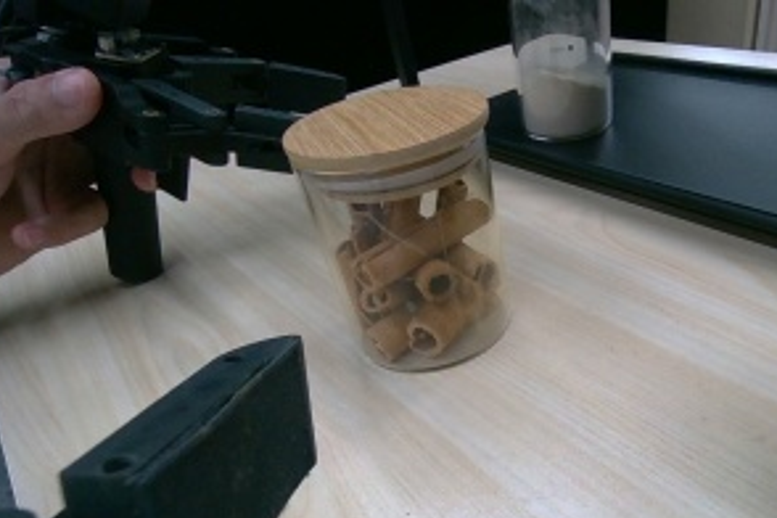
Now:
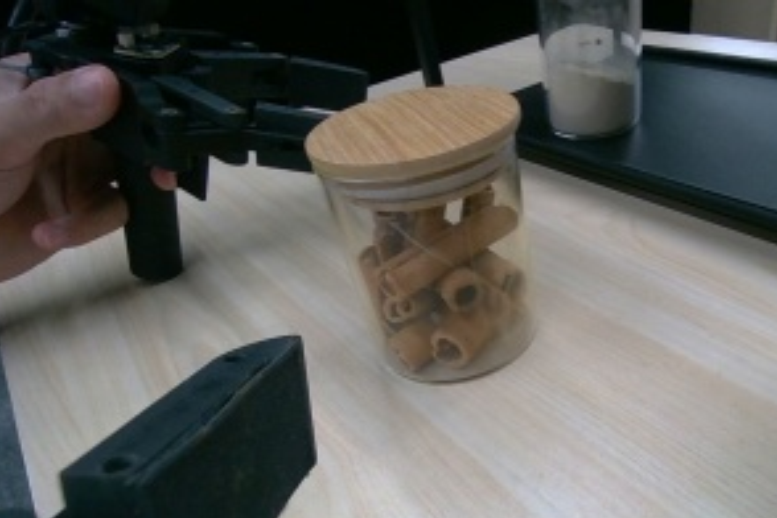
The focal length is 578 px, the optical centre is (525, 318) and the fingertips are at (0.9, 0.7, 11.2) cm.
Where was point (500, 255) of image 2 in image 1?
[473, 247]
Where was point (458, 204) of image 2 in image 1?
[432, 197]
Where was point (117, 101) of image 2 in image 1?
[99, 103]
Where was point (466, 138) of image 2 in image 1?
[436, 132]
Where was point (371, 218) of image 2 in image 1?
[346, 210]
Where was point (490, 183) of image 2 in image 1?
[461, 176]
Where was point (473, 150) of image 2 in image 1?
[444, 143]
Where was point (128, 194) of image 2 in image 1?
[108, 195]
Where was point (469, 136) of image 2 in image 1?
[439, 130]
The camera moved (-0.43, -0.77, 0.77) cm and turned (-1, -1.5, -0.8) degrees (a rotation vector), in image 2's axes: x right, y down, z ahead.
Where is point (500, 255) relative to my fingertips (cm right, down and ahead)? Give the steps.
In image 1: (473, 247)
Lens distortion: small
With the camera's turn undone = (473, 247) rotated by (1, 1.5, 0.8) degrees = (489, 236)
Parallax in y = 236 − 255 = -19 px
Pixels from centre = 236 − 318 = -82 px
Depth = (focal length × move down − pixels from centre × move ahead) ÷ parallax = (578 × (-0.77) − (-82) × 0.77) ÷ (-19) = (-445.06 − (-63.14)) ÷ (-19) = -381.92 ÷ (-19) = 20.1 cm
Right of the camera = (x − centre x) × depth ÷ focal length = (500 − 525) × 20.1 ÷ 578 = -0.9 cm
Down from the camera = (y − centre y) × depth ÷ focal length = (255 − 318) × 20.1 ÷ 578 = -2.2 cm
From the fingertips = (right, down, depth) − fingertips = (-0.9, -2.2, 20.1) − (0.9, 0.7, 11.2) = (-1.8, -2.9, 8.9) cm
Between the fingers? no
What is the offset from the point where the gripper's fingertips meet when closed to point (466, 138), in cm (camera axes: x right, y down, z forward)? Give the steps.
In image 1: (436, 132)
Lens distortion: small
With the camera's turn undone = (436, 132) rotated by (1, 1.5, 0.8) degrees = (454, 120)
Parallax in y = 120 − 138 = -18 px
Pixels from centre = 120 − 318 = -198 px
Depth = (focal length × move down − pixels from centre × move ahead) ÷ parallax = (578 × (-0.77) − (-198) × 0.77) ÷ (-18) = (-445.06 − (-152.46)) ÷ (-18) = -292.6 ÷ (-18) = 16.3 cm
Right of the camera = (x − centre x) × depth ÷ focal length = (466 − 525) × 16.3 ÷ 578 = -1.7 cm
Down from the camera = (y − centre y) × depth ÷ focal length = (138 − 318) × 16.3 ÷ 578 = -5.1 cm
From the fingertips = (right, down, depth) − fingertips = (-1.7, -5.1, 16.3) − (0.9, 0.7, 11.2) = (-2.6, -5.8, 5.1) cm
Between the fingers? no
